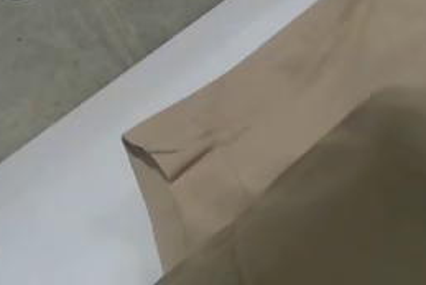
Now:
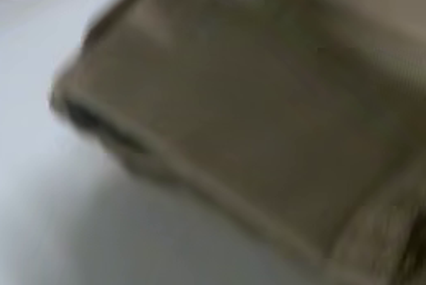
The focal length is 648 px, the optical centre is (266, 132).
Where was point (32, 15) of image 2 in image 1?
[204, 54]
